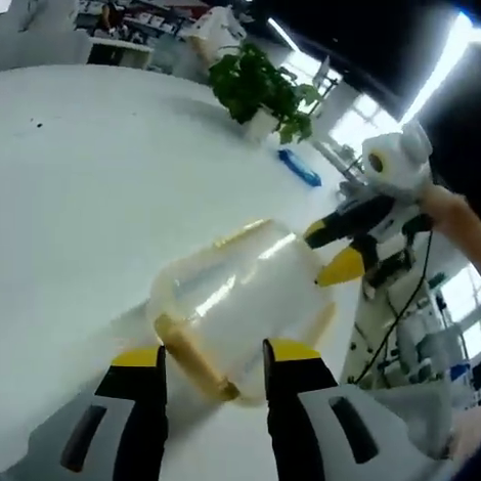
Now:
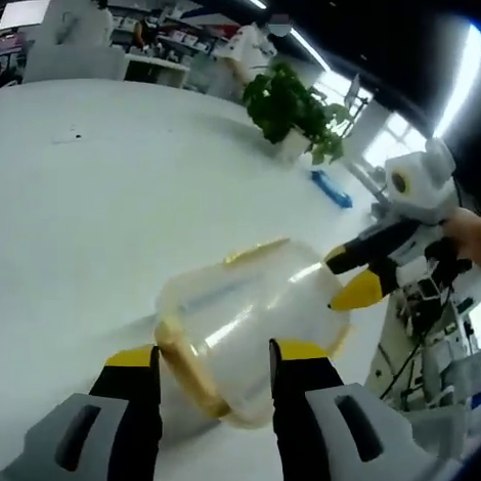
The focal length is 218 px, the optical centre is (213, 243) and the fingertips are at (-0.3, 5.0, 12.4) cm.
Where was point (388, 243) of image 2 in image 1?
[366, 220]
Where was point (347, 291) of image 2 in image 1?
[331, 268]
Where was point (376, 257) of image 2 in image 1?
[353, 234]
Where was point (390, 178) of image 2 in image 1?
[367, 159]
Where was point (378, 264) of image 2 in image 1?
[358, 241]
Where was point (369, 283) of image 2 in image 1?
[353, 261]
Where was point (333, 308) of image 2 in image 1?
[319, 284]
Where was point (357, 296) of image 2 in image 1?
[341, 272]
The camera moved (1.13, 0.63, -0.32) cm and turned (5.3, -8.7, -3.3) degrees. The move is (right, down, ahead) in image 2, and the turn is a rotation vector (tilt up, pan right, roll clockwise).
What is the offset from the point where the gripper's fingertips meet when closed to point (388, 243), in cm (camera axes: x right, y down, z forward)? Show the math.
In image 1: (366, 220)
Lens distortion: too large to triangulate
Depth by eye ~ 18.4 cm
Right of the camera ~ 19.5 cm
Down from the camera ~ -0.1 cm
From the fingertips = (right, down, depth) - fingertips = (19.5, -0.1, 18.4) - (-0.3, 5.0, 12.4) = (19.8, -5.1, 6.0) cm
Between the fingers? no
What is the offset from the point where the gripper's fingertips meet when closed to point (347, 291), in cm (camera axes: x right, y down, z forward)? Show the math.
In image 1: (331, 268)
Lens distortion: too large to triangulate
Depth by eye ~ 15.6 cm
Right of the camera ~ 11.4 cm
Down from the camera ~ 4.0 cm
From the fingertips = (right, down, depth) - fingertips = (11.4, 4.0, 15.6) - (-0.3, 5.0, 12.4) = (11.7, -1.0, 3.2) cm
Between the fingers? no
